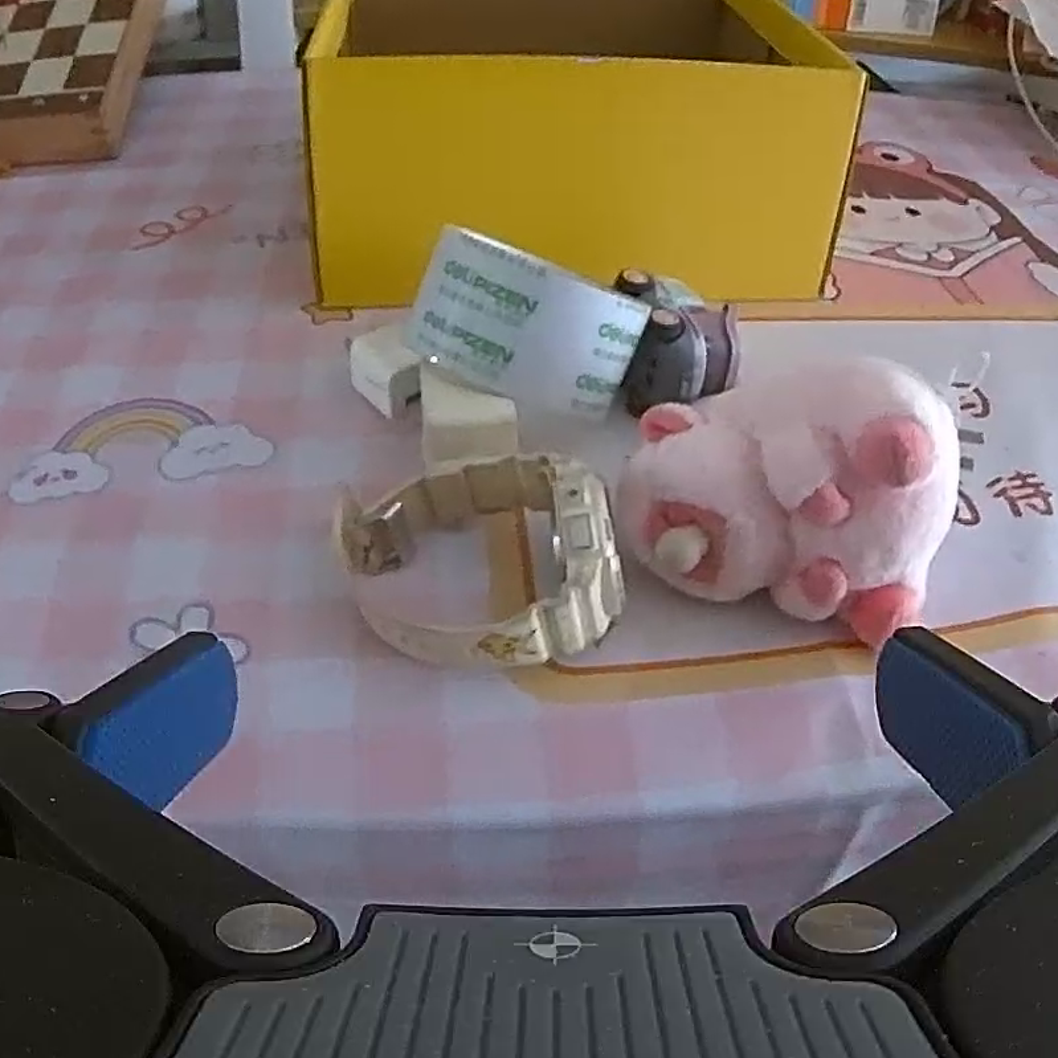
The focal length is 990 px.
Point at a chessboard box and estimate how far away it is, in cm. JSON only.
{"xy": [68, 15], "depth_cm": 56.1}
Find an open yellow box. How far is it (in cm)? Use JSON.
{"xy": [575, 147], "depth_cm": 40.2}
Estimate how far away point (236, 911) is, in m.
0.06
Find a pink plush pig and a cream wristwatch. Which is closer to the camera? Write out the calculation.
Pink plush pig: pixel (789, 499), depth: about 27.8 cm
Cream wristwatch: pixel (489, 566), depth: about 32.2 cm
Depths: 27.8 < 32.2
Closer: pink plush pig
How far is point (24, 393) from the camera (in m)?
0.38
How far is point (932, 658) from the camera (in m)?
0.12
